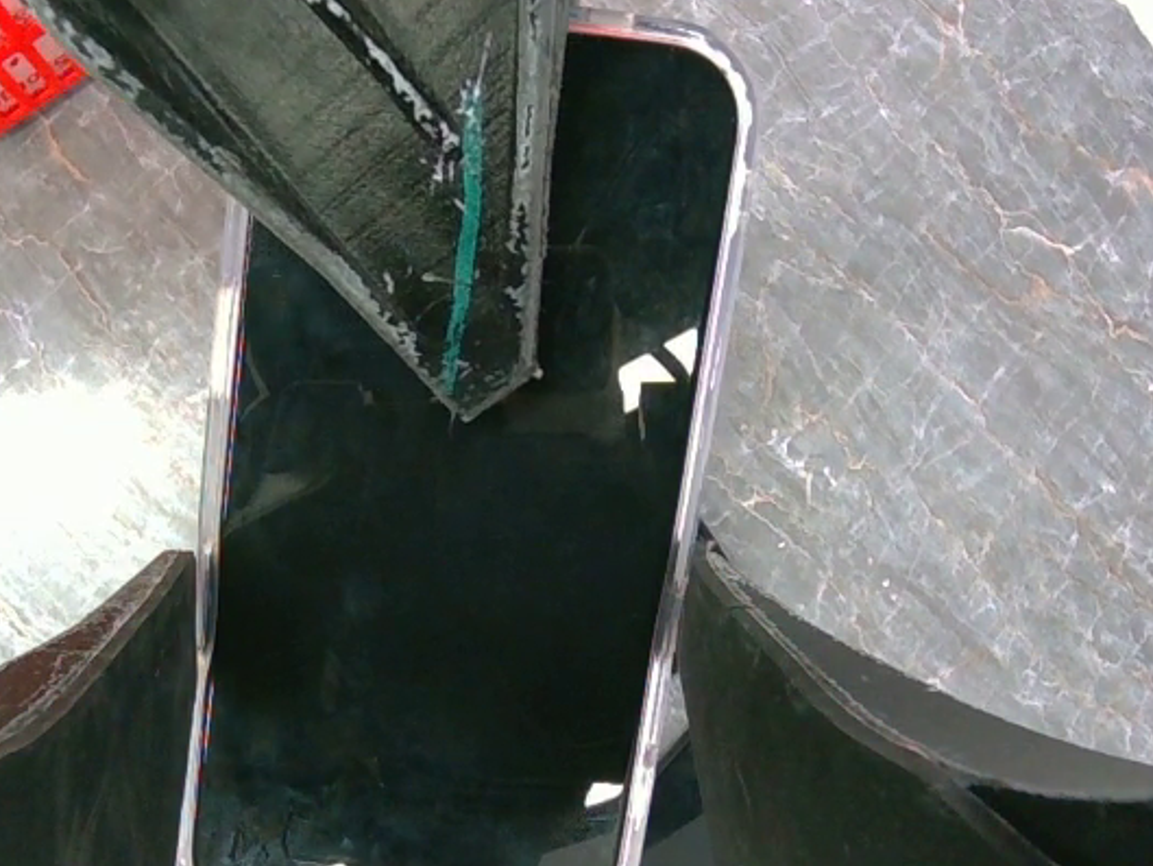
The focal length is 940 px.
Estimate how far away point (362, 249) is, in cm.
12.0
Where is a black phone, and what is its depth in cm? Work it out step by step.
Position in the image: (447, 557)
Opposite edges: (210, 450), (695, 511)
Size in pixels = √((695 − 210)² + (511 − 450)²) = 489 px
Real size ≈ 7.3 cm
Depth = focal length × real size / size in pixels = 940 × 7.3 / 489 = 14.0 cm
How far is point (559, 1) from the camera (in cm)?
10.3
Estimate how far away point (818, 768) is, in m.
0.089
